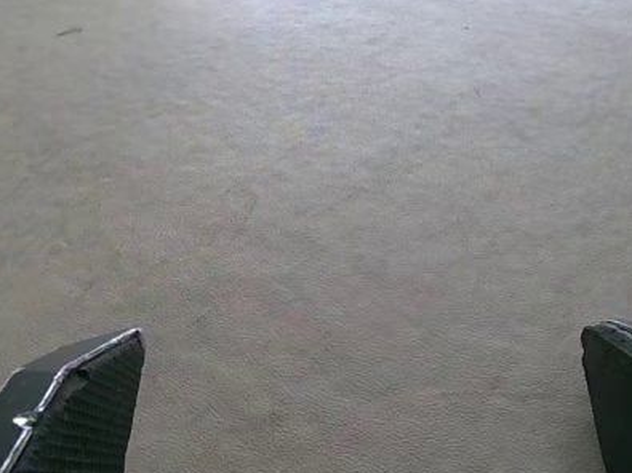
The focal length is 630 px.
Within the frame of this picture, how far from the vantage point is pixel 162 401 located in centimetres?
10.5

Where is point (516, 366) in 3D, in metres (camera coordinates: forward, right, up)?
(0.104, 0.034, -0.022)

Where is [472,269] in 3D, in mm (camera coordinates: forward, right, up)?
(122, 30, -7)

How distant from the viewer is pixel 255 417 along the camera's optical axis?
10.1 cm

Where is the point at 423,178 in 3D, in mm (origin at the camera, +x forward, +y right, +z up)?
(144, 24, 13)

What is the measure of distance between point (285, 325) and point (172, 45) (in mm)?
128

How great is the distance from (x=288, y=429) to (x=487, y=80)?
11.8 cm

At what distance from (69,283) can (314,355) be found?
55 mm

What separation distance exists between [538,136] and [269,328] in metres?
0.083

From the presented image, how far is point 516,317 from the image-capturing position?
0.112 meters

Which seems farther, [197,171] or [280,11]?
[280,11]

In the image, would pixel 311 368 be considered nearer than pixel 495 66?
Yes

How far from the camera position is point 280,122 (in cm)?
16.7

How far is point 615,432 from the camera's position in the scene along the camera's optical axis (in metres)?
0.088

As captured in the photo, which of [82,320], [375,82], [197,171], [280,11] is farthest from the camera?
[280,11]

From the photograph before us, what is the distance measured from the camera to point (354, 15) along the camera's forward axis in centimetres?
21.4

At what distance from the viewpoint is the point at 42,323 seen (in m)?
0.120

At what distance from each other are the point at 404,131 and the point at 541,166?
0.112ft

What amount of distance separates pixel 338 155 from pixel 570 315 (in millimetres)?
67

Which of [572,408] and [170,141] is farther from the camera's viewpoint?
[170,141]

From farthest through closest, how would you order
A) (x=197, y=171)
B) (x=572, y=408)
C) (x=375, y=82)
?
(x=375, y=82) → (x=197, y=171) → (x=572, y=408)

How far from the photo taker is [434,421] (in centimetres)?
9.8

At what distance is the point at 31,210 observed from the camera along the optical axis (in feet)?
0.485
